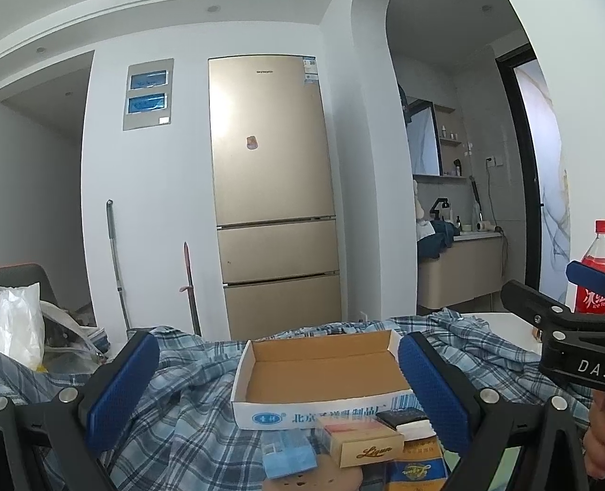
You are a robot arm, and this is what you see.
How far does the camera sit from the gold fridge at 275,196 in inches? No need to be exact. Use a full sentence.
The camera's distance to the gold fridge at 275,196 comes out to 49in.
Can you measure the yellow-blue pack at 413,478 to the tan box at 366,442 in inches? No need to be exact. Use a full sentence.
Taking depth into account, the yellow-blue pack at 413,478 and the tan box at 366,442 are 2in apart.
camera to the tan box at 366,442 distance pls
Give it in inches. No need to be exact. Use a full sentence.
From where the picture was taken, the tan box at 366,442 is about 7in away.
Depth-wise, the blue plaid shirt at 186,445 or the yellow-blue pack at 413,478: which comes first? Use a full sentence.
For the blue plaid shirt at 186,445 versus the yellow-blue pack at 413,478, closer to the camera is the yellow-blue pack.
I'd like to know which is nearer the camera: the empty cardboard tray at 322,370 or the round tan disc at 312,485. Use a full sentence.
The nearer to the camera, of the empty cardboard tray at 322,370 and the round tan disc at 312,485, is the round tan disc.
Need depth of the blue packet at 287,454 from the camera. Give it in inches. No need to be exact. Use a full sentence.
The range from the camera to the blue packet at 287,454 is 7in.
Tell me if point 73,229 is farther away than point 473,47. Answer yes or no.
Yes
